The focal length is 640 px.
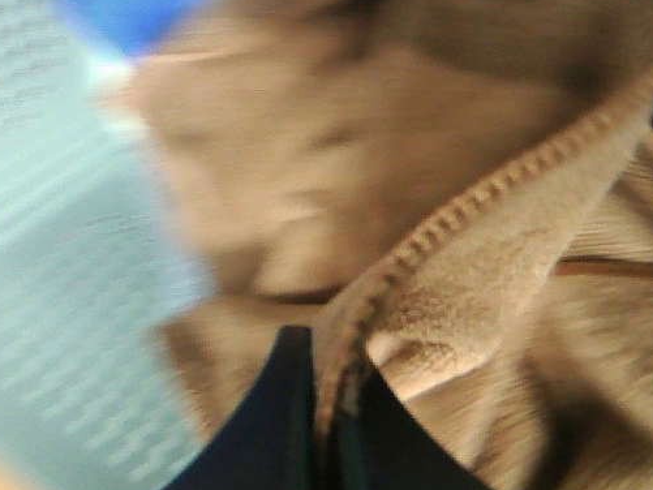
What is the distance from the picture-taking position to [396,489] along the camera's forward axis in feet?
0.232

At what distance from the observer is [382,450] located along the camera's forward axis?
0.261 feet

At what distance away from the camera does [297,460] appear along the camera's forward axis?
77mm

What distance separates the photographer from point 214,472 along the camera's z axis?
7.4cm

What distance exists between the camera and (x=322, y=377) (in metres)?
0.097

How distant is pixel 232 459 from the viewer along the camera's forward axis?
0.251 feet

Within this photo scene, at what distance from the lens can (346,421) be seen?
8.6 centimetres

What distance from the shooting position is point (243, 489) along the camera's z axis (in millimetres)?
70

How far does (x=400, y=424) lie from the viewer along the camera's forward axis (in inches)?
3.37
